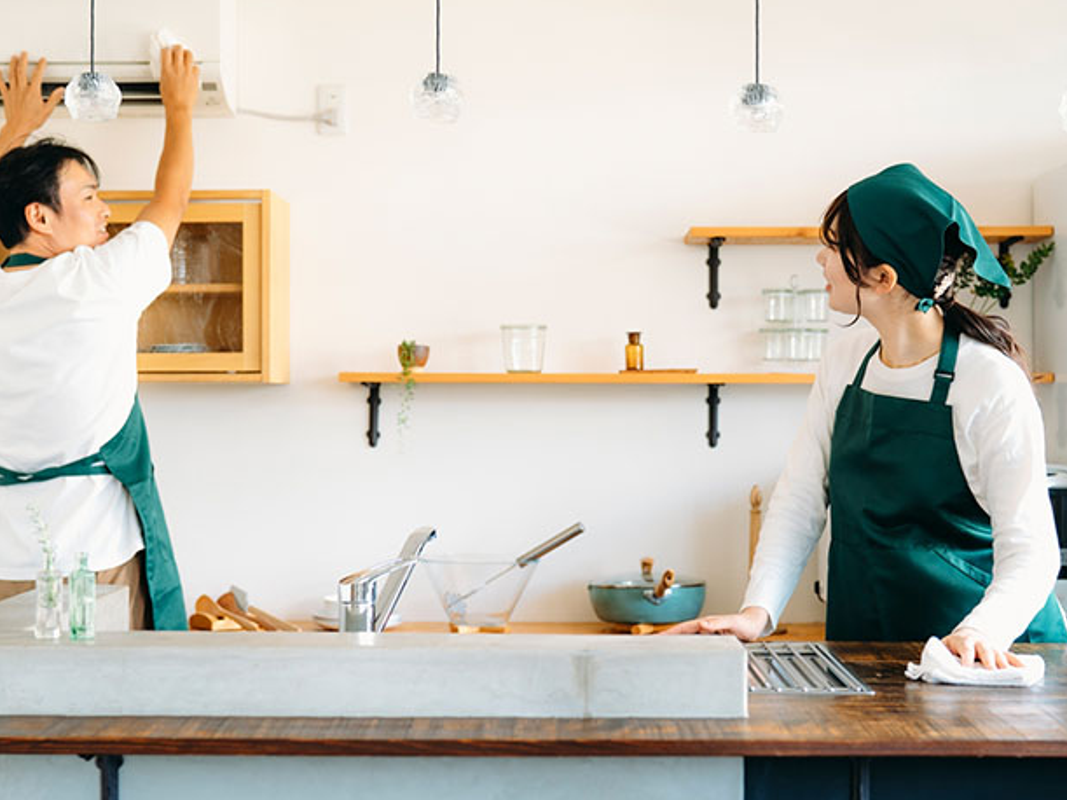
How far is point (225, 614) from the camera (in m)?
3.224
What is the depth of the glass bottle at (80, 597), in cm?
171.1
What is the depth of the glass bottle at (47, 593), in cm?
172.7
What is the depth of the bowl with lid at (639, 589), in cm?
337.3
